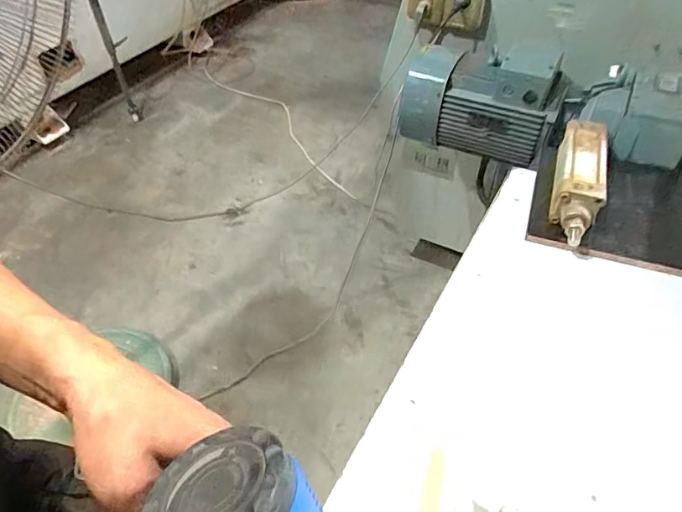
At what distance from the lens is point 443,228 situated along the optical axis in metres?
1.714

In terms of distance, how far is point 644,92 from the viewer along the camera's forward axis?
2.806 ft

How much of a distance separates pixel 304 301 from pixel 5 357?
4.825ft

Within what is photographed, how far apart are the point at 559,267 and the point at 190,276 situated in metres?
1.462

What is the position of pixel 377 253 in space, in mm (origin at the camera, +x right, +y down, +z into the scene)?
(147, -12, 1952)

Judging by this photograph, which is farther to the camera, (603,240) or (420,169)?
(420,169)

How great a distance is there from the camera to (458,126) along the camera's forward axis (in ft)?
3.324

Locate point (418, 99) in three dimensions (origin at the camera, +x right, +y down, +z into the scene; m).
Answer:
(0.162, -0.327, 1.005)

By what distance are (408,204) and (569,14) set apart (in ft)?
2.700

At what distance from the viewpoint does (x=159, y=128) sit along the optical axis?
2.596 metres

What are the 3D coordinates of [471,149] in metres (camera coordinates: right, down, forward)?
(0.286, -0.233, 1.055)

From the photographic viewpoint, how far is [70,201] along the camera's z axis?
7.259 ft

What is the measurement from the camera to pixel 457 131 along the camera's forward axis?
1.031m

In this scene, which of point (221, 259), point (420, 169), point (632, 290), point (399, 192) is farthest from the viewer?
point (221, 259)

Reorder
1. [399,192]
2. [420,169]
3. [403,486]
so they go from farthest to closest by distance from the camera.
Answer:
1. [399,192]
2. [420,169]
3. [403,486]

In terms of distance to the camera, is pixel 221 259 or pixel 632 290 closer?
pixel 632 290

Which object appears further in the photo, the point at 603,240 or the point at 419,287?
the point at 419,287

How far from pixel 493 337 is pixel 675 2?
0.856 m

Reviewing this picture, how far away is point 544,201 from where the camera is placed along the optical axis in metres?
0.763

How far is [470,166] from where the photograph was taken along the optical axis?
140.1cm

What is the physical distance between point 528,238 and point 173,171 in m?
2.101

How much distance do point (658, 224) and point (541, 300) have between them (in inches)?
10.71

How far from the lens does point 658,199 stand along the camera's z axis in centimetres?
82.7
